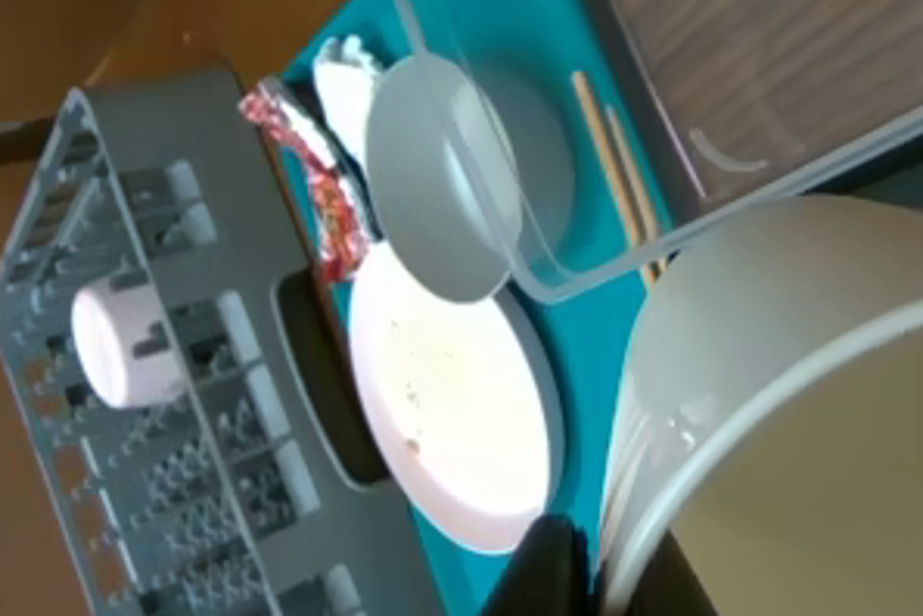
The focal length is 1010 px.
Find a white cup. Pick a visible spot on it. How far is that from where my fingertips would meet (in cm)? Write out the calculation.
Where the fingertips would meet: at (594, 574), depth ≈ 9.5 cm
White cup: at (132, 368), depth ≈ 74.3 cm
Ahead = object depth - fingertip depth = 74.3 - 9.5 = 64.8 cm
Right of the fingertips ≈ -34.3 cm
Down from the fingertips ≈ 8.7 cm
Straight-line distance = √(ahead² + right² + down²) = √(64.8² + (-34.3)² + 8.7²) = 73.8 cm
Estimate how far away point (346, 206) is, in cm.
61.7
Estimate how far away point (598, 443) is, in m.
0.500
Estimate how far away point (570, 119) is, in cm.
45.3
